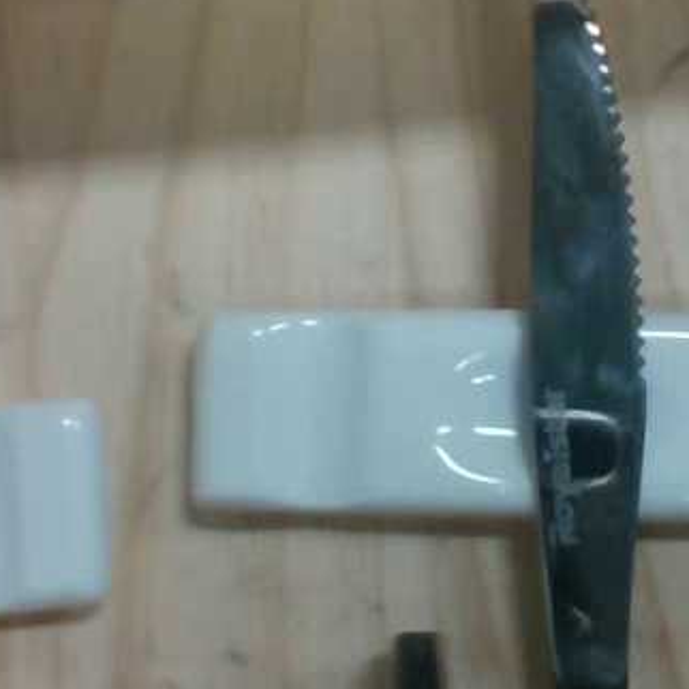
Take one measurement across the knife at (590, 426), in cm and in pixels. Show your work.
Real size ≈ 1.7 cm
Edges: (531, 426), (645, 426)
Apparent size = 645 - 531 = 114 px
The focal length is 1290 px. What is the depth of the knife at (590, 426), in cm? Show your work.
Distance = focal length * real size / apparent size = 1290 * 1.7 / 114 = 19.2 cm
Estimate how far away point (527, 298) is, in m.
0.215
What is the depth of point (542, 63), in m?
0.204
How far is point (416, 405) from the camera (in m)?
0.204
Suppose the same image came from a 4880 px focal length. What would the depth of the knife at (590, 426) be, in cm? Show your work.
Distance = focal length * real size / apparent size = 4880 * 1.7 / 114 = 72.8 cm
